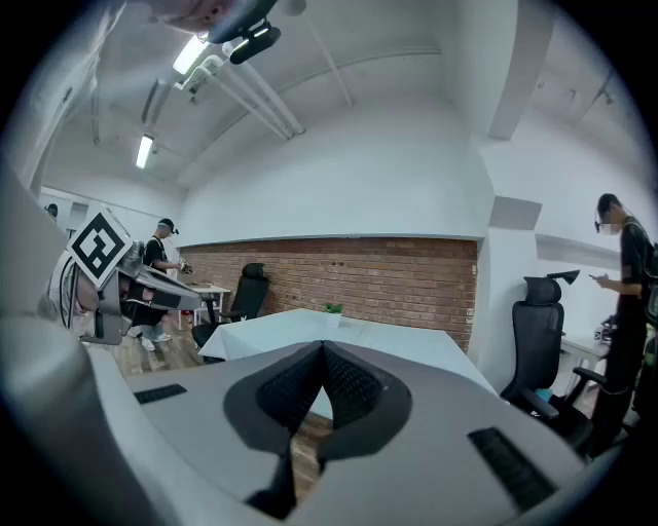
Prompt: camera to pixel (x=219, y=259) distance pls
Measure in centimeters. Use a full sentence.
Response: The distance from the camera to pixel (x=219, y=259) is 217.8 cm.

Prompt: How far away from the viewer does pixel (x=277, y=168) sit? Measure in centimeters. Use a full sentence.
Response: From the viewpoint of this photo, pixel (x=277, y=168) is 165.7 cm away.

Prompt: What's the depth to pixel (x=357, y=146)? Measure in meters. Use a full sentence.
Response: Relative to the camera, pixel (x=357, y=146) sits at a depth of 1.249 m.

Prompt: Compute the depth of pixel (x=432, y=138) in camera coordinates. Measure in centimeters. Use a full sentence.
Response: Pixel (x=432, y=138) lies at roughly 95.8 cm from the camera.

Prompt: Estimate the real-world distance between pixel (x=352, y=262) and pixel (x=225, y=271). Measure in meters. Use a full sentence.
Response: A string stretched from pixel (x=352, y=262) to pixel (x=225, y=271) would measure 1.876 m.

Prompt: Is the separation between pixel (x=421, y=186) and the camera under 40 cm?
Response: Nope.

